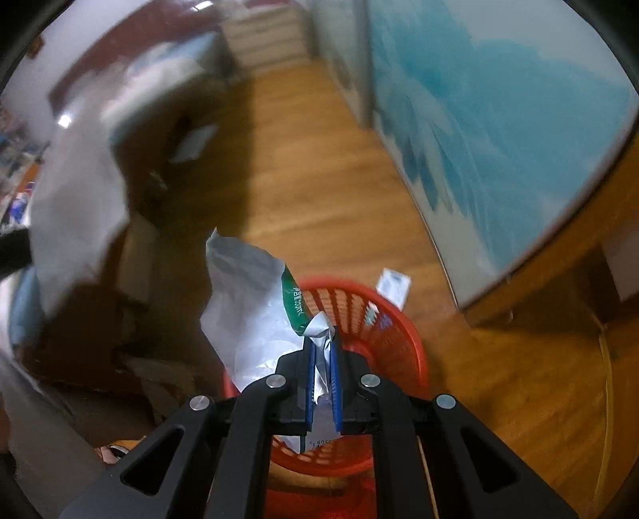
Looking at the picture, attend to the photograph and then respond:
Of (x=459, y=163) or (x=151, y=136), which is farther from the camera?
(x=151, y=136)

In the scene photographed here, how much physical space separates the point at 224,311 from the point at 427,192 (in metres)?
0.575

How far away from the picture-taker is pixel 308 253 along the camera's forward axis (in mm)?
665

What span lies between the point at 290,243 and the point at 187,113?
1.104 meters

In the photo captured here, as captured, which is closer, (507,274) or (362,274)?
(507,274)

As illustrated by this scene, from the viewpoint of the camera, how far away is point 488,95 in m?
0.213

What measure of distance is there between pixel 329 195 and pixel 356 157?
200 millimetres

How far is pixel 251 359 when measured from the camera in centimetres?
13.7

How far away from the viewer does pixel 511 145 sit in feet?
0.721

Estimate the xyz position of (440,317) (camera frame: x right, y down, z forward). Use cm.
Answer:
(29.6, 11.2, 54.4)

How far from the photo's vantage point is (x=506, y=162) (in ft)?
0.800

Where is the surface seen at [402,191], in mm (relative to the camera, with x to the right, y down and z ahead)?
(258, -253, 705)

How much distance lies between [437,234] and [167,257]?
0.861 meters

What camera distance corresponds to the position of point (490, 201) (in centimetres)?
31.4

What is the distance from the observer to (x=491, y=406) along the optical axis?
42.9 cm

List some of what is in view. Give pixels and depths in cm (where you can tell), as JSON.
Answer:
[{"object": "wooden floor", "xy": [340, 179], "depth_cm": 75.8}, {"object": "crushed foil packet", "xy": [256, 311], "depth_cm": 14.2}, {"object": "red plastic basket", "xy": [403, 339]}]

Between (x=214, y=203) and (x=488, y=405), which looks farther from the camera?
(x=214, y=203)

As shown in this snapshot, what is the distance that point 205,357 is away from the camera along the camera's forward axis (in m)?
0.587
